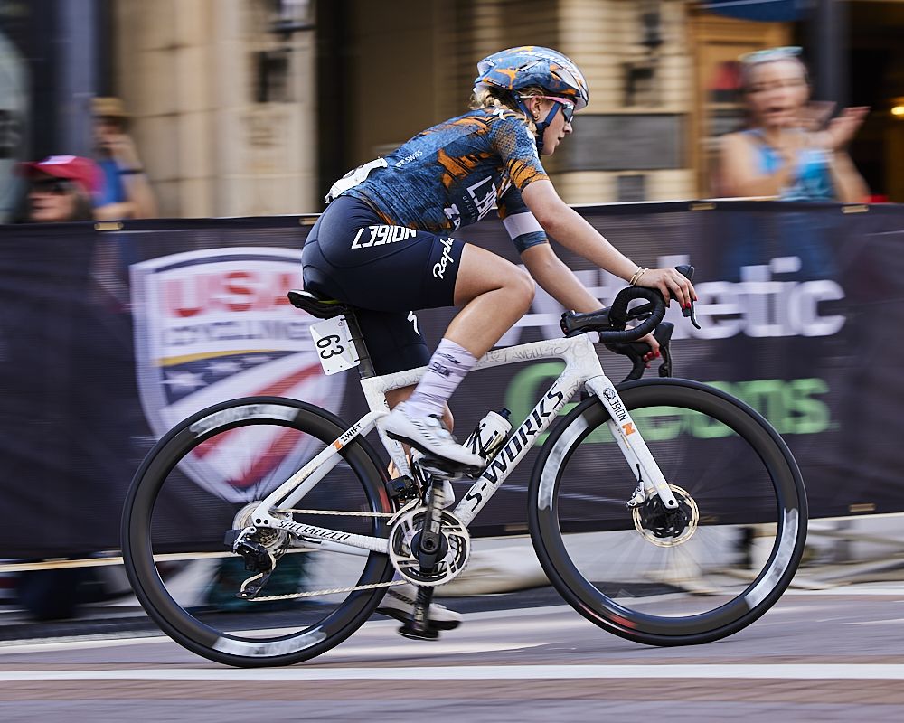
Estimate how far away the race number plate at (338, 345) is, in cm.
925.0
